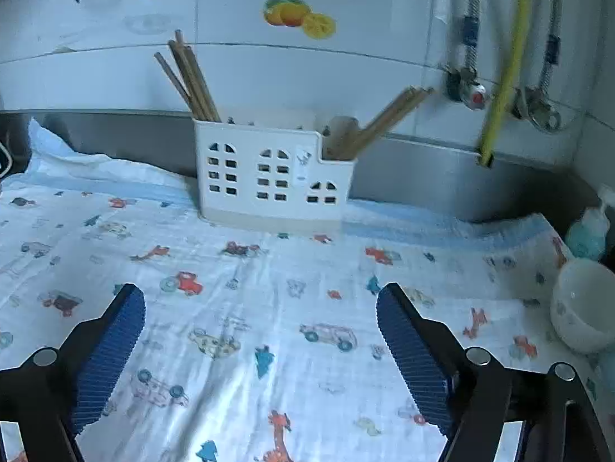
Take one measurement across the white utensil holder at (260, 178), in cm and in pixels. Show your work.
Real size ≈ 18.8 cm
Edge pixels: (197, 178), (351, 175)
Apparent size = √((351 - 197)² + (178 - 175)²) = 154 px
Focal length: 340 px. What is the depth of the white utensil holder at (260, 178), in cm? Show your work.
Depth = focal length · real size / apparent size = 340 · 18.8 / 154 = 41.5 cm
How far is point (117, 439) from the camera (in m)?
0.194
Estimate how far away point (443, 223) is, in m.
0.463
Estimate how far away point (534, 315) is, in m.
0.288
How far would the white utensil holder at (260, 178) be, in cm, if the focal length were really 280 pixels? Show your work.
Depth = focal length · real size / apparent size = 280 · 18.8 / 154 = 34.2 cm
